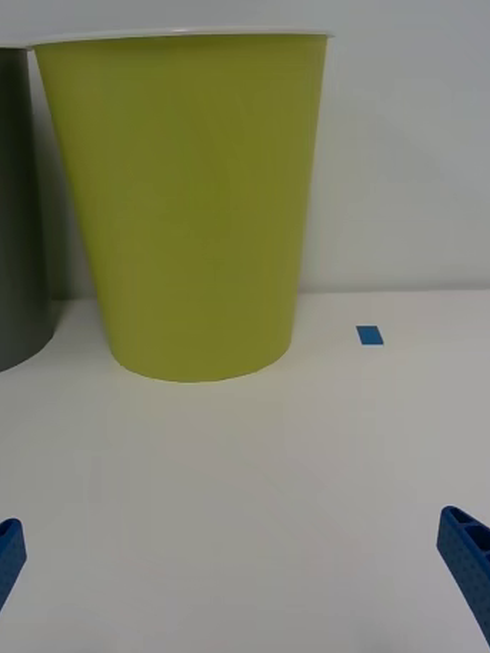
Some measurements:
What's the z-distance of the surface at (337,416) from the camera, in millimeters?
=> 381 millimeters
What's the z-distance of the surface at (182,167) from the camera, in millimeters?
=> 348 millimeters
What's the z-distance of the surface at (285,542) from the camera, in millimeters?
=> 276 millimeters
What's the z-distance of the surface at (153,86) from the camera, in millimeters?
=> 323 millimeters
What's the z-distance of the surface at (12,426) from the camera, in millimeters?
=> 372 millimeters
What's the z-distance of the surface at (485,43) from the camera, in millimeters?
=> 501 millimeters
